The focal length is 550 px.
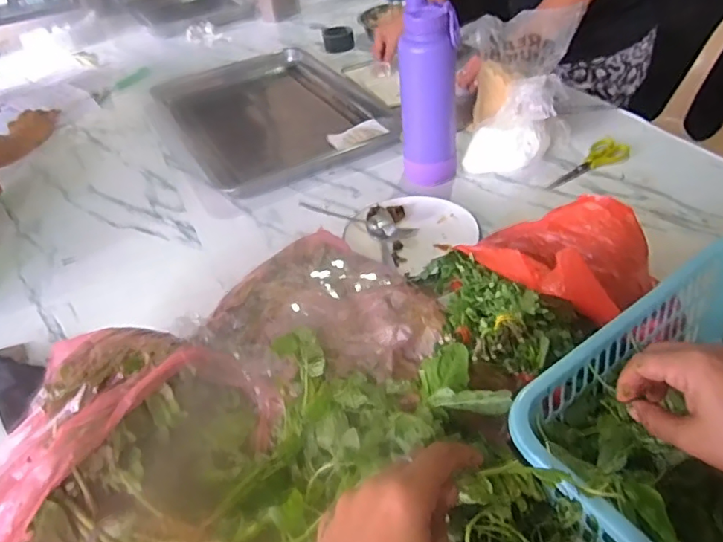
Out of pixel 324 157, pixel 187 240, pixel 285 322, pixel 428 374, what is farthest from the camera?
pixel 324 157

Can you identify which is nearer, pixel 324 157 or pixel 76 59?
pixel 324 157

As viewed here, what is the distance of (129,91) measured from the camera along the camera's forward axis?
1.572 m

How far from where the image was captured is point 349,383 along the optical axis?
55.1 centimetres

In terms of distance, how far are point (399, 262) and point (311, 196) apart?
0.269 meters

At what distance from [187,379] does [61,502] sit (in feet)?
0.521

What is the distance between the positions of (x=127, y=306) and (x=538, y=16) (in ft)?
2.705

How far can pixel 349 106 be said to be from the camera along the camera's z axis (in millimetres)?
1286

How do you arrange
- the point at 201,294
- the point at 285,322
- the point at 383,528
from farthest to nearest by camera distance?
the point at 201,294, the point at 285,322, the point at 383,528

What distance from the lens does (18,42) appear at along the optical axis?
75.49 inches

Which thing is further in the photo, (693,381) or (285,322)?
(285,322)

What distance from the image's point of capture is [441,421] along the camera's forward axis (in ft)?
1.612

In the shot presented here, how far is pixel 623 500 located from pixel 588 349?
133mm

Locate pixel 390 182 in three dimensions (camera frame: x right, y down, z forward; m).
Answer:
(0.053, -0.161, 1.009)

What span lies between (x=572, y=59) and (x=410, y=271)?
739 mm

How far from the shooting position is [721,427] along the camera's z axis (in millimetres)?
336

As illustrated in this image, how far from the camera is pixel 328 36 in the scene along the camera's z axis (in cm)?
160.2

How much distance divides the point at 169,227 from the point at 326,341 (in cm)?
50.4

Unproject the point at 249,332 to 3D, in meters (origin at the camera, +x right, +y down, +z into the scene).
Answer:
(-0.124, 0.069, 0.611)

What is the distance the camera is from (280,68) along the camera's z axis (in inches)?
59.28

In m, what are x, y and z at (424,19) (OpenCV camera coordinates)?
(0.094, -0.371, 0.826)

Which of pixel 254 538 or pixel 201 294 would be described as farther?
pixel 201 294

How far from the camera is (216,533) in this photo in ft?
1.555
